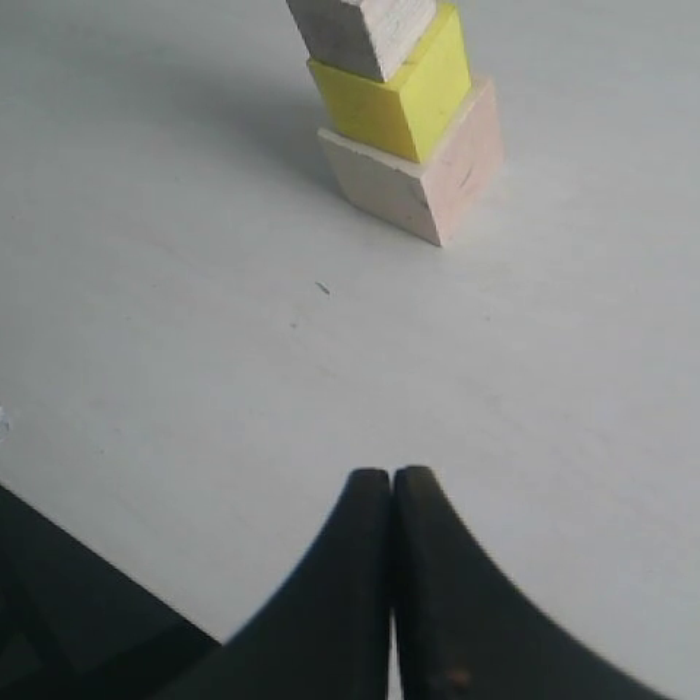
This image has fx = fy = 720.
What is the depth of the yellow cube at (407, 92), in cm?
40.7
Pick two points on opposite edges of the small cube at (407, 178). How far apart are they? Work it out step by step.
Real size ≈ 10.9 cm
Endpoints: (348, 198), (502, 148)
Size in pixels = √((502 − 348)² + (198 − 148)²) = 162 px
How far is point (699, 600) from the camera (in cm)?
35.8
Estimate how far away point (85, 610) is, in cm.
47.2
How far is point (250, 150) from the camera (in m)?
0.555
